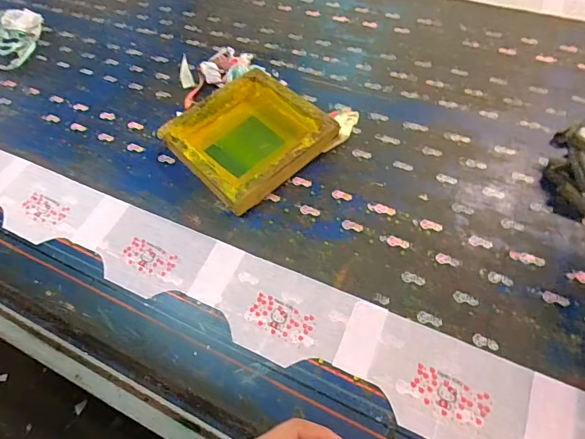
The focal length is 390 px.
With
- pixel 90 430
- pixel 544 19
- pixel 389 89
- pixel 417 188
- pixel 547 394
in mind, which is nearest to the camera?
pixel 547 394

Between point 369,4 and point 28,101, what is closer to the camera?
point 28,101

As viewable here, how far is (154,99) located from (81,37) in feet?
1.26

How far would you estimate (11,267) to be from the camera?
2.240 feet

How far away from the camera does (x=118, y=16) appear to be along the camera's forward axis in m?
1.08

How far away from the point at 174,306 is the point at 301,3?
0.87 meters

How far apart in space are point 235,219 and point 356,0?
75.2 centimetres

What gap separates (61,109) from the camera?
881 mm

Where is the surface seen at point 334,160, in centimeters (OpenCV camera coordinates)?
(7.7, -11.0, 73.3)

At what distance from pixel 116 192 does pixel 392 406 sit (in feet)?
1.93

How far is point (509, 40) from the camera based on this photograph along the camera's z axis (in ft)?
2.98

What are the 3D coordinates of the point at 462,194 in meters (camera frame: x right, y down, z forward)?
(0.289, -0.043, 0.677)

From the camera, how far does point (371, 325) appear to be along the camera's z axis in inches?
22.19

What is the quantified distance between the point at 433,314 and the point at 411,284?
0.171 feet

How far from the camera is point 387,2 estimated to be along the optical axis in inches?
40.87

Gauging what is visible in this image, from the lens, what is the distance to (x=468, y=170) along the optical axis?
2.314ft

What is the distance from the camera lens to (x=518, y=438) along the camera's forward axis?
19.10 inches

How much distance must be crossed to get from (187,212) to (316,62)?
478mm

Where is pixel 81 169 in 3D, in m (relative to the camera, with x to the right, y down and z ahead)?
(-0.429, -0.101, 0.781)

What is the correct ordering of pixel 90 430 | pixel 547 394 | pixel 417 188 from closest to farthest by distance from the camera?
pixel 547 394 → pixel 417 188 → pixel 90 430

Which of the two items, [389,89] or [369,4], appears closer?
[389,89]

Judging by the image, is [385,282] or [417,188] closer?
[385,282]

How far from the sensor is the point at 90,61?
38.88 inches
